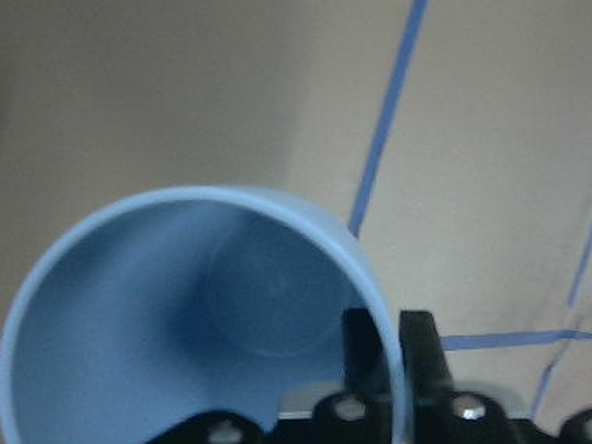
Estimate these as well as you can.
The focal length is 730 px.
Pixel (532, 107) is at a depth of 0.42 m.
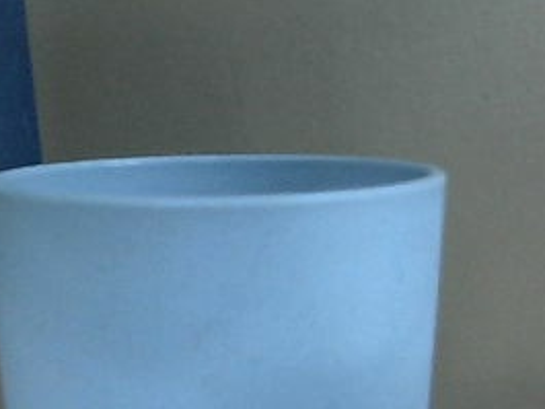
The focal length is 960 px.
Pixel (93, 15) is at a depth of 0.20 m.
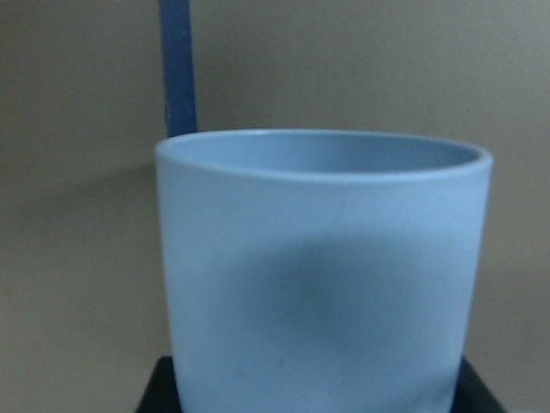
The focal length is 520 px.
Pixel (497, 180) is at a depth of 0.20 m.
